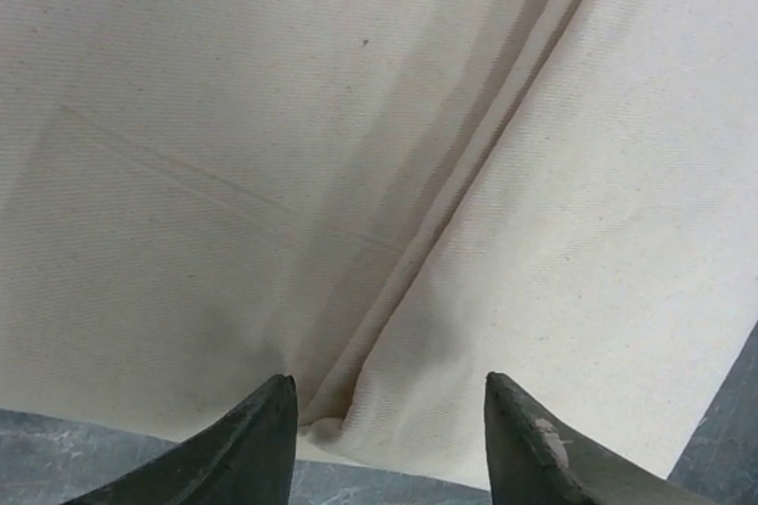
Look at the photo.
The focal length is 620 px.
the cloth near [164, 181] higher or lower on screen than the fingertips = higher
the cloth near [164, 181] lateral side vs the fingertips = left
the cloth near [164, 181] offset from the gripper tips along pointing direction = 26mm
